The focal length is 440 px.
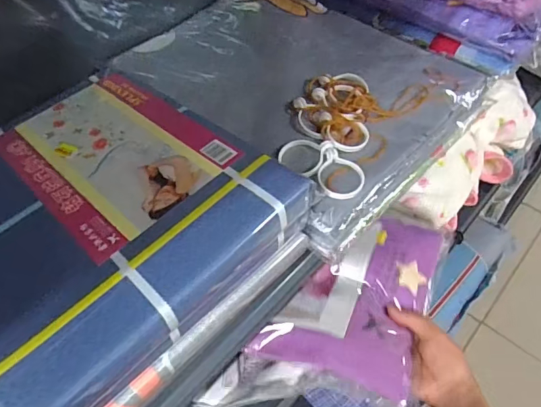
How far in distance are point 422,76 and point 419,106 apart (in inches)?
1.96

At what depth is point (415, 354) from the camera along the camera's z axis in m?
0.54

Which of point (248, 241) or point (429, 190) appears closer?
point (248, 241)

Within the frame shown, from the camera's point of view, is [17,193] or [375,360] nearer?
[17,193]

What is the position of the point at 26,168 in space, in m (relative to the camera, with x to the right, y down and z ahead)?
(-0.211, -0.031, 0.379)

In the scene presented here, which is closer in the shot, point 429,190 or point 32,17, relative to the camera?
point 32,17

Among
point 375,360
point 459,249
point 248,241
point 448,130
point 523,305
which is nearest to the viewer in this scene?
point 248,241

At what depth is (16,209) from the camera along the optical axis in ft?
1.13

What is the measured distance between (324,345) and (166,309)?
0.909 feet

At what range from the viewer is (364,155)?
401 millimetres

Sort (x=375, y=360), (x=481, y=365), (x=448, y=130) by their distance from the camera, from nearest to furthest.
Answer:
(x=448, y=130) → (x=375, y=360) → (x=481, y=365)

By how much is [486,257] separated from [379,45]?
107.2cm

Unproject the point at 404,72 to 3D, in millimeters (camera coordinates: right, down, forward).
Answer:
(149, -145, 477)

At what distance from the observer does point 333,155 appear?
400 millimetres

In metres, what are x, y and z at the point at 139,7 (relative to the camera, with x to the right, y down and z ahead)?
(-0.170, -0.254, 0.562)

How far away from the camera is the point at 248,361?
652mm

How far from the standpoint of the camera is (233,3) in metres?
0.58

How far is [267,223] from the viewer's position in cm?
31.8

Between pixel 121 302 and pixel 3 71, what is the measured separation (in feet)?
1.14

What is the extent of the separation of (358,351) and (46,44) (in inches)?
19.65

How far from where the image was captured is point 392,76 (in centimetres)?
47.3

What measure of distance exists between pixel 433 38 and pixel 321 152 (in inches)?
11.29

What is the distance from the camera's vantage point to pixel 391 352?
0.51 m
